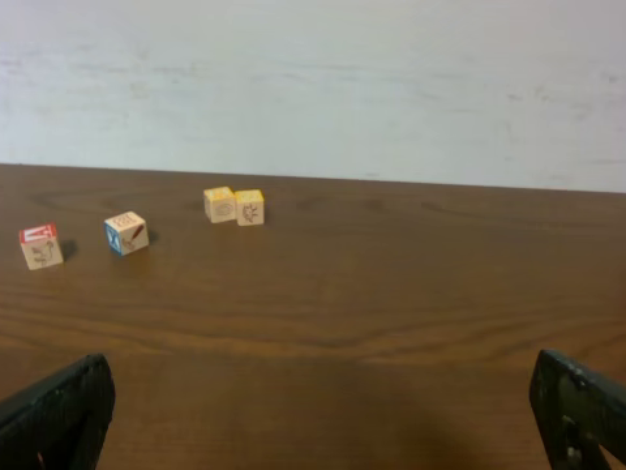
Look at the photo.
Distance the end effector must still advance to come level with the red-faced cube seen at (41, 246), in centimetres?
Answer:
27.5cm
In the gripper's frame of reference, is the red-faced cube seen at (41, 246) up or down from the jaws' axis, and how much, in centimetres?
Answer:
10.1cm down
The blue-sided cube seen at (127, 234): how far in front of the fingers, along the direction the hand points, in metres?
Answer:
0.301m
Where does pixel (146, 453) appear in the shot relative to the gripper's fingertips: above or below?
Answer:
below
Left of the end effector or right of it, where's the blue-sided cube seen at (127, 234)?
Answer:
left
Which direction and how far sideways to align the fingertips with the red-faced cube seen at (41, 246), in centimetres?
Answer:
25.4cm left
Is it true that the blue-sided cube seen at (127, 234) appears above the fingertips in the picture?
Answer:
yes
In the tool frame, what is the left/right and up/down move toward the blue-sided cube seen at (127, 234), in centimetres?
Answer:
18.4cm left, then 10.1cm down
